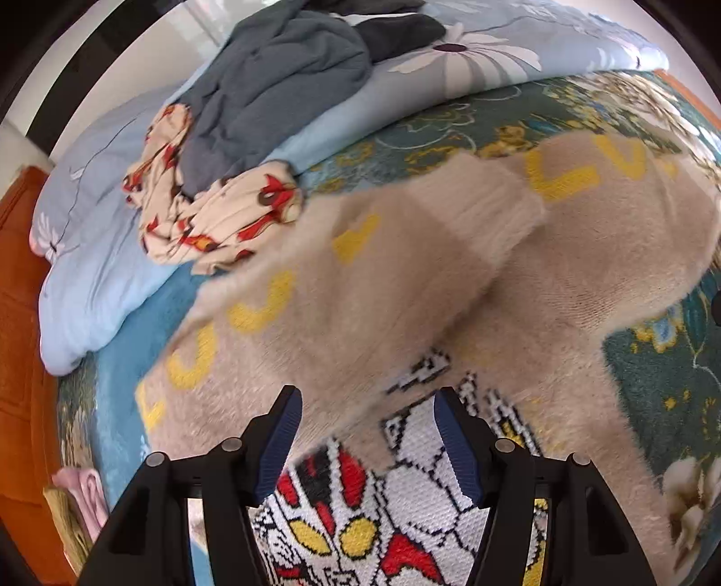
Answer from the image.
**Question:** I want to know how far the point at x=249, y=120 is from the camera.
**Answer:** 21.0 cm

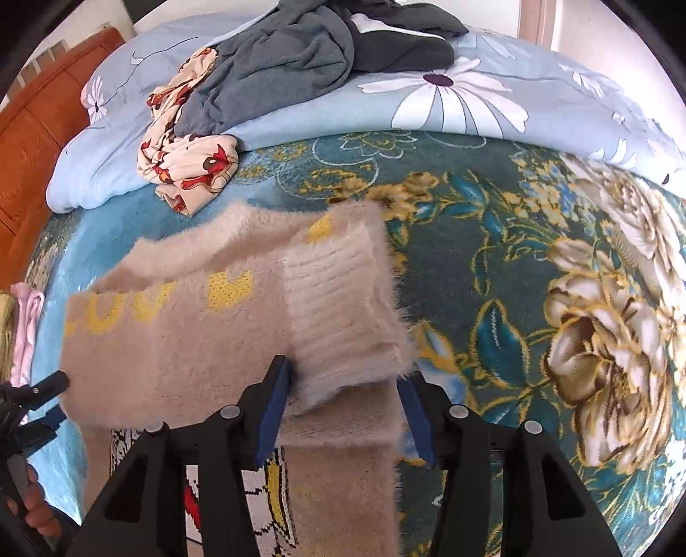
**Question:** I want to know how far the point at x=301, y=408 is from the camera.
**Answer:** 12.1 cm

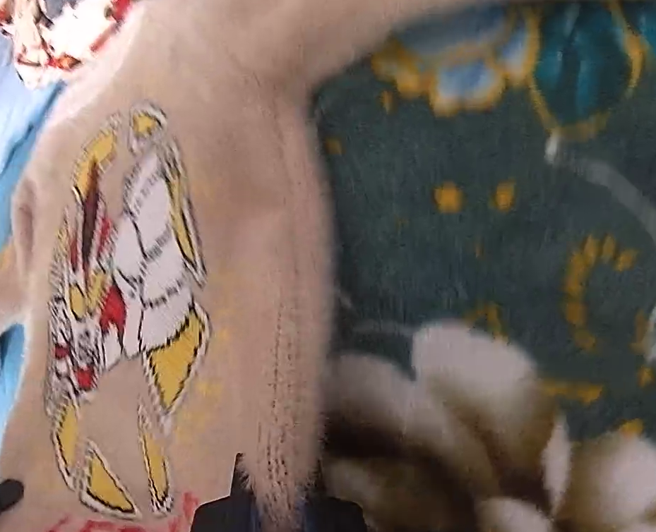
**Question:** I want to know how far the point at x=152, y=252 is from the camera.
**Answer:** 19.1 cm

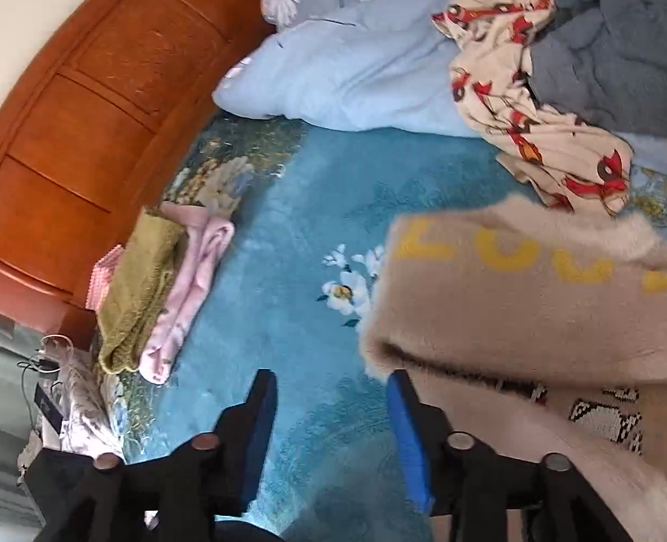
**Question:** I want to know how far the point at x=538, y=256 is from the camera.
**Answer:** 22.7 cm

